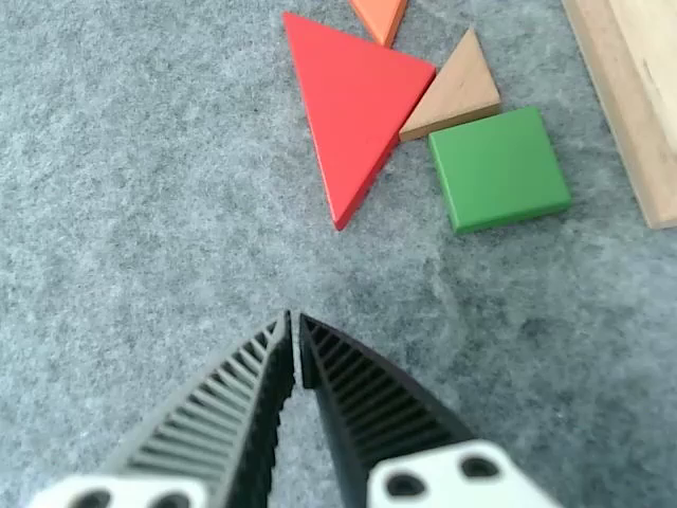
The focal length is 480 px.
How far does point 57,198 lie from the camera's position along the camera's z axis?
19.0 cm

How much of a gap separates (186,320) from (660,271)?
0.508 ft

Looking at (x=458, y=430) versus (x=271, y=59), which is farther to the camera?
(x=271, y=59)

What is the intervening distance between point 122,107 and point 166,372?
108mm

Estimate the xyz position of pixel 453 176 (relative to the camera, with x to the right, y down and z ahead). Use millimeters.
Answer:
(40, -24, 157)

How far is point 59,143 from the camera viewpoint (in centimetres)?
19.6

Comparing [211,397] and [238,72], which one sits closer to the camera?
[211,397]

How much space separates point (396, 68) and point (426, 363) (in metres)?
0.104

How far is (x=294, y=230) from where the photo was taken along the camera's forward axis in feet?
0.560

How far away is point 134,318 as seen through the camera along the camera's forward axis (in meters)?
0.172

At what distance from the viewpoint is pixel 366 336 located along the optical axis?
0.158 m

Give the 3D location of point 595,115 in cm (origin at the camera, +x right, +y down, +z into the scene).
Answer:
(9.0, -4.6, 16.4)

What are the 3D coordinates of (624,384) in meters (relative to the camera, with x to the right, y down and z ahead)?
(0.088, 0.040, 0.144)

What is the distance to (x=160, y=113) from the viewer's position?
0.191 m

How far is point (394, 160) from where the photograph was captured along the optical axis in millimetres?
171

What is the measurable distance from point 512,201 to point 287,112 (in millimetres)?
88

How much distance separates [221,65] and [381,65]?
0.065 meters

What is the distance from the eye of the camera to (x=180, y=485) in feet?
0.236

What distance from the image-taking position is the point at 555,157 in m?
0.162

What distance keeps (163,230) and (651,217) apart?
0.164 metres

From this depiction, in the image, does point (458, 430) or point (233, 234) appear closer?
point (458, 430)
